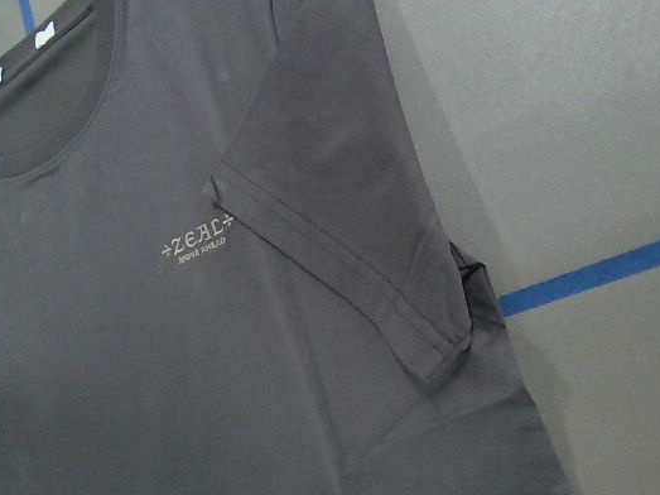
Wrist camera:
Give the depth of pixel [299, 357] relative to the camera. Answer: ~309 mm
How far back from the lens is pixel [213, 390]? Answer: ~331 mm
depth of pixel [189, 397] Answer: ~338 mm
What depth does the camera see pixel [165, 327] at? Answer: ~350 mm
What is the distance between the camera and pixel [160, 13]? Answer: ~369 mm
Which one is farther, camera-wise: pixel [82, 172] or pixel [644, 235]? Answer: Pixel [82, 172]
